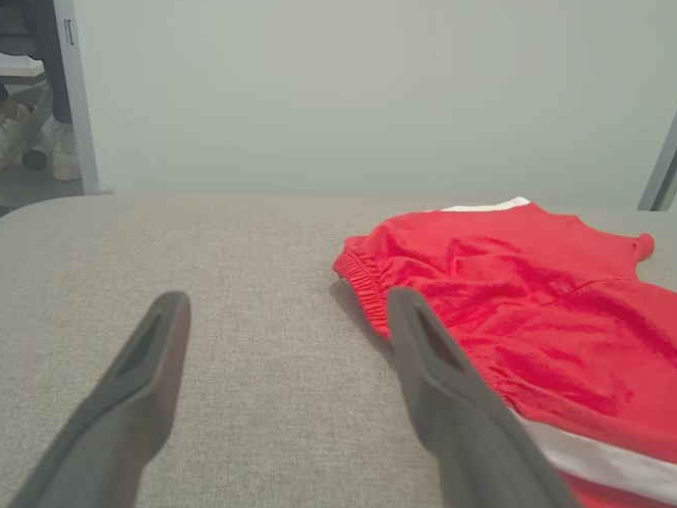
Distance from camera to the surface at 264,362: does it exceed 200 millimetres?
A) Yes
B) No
A

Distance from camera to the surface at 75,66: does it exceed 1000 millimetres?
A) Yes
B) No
B

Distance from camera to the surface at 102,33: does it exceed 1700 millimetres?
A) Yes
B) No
B

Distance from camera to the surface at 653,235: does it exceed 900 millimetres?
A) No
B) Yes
A

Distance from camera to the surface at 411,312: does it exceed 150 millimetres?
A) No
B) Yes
A

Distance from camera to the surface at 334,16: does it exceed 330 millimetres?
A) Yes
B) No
A

